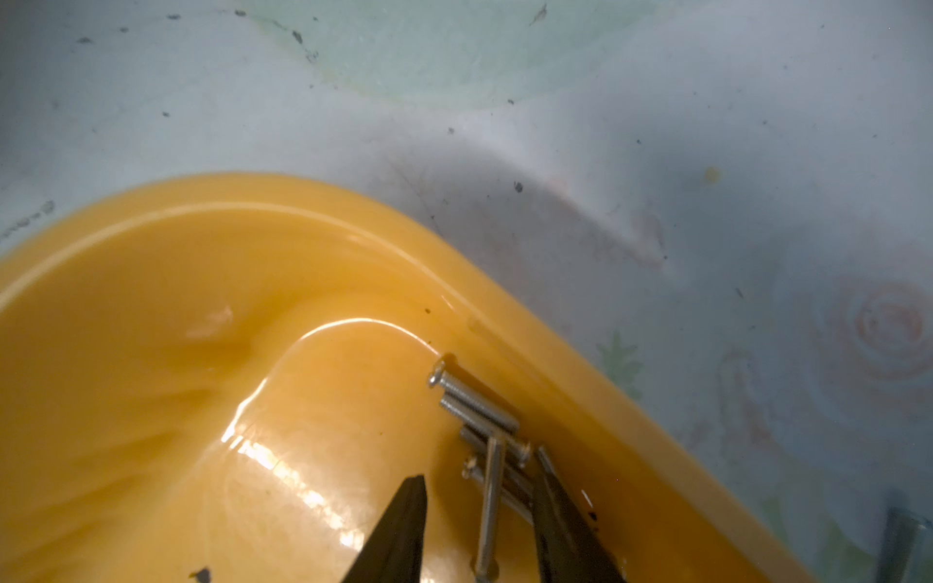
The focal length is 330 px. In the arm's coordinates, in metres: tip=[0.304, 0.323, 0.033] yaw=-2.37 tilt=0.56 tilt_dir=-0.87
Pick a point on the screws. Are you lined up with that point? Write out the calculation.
Screws: at (488, 504)
Going straight down, the gripper lands at: (472, 474)
Error right in the picture ≈ 0.006 m
Error up in the picture ≈ -0.007 m
Picture right, in the arm's axes = (cos(yaw), sin(yaw)) = (cos(-2.37), sin(-2.37)) = (-0.717, -0.697)
Picture up, in the arm's axes = (-sin(yaw), cos(yaw)) = (0.697, -0.717)
Move = error right * picture right + error up * picture up = 0.006 * (-0.717, -0.697) + (-0.007) * (0.697, -0.717) = (-0.009, 0.001) m
Goal = tip + move = (0.304, 0.323) + (-0.009, 0.001) = (0.295, 0.324) m
Length of the move = sqrt((-0.009)^2 + 0.001^2) = 0.009 m
Lined up (within 0.02 m)? 0.009 < 0.02, so yes
